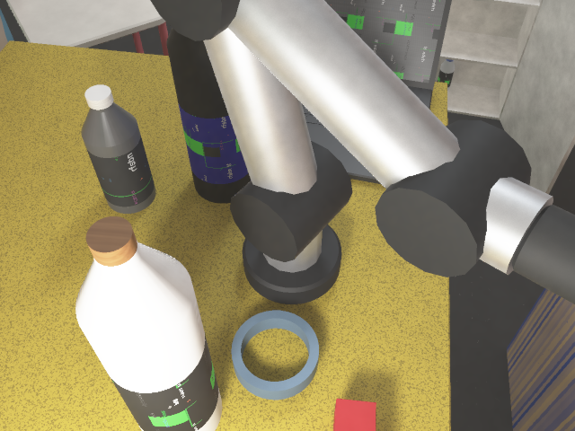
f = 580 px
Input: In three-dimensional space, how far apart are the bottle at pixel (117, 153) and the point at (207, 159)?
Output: 4.4 inches
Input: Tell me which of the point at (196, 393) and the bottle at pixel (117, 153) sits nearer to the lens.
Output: Looks like the point at (196, 393).
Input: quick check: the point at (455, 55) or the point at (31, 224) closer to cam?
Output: The point at (31, 224), by the look of it.
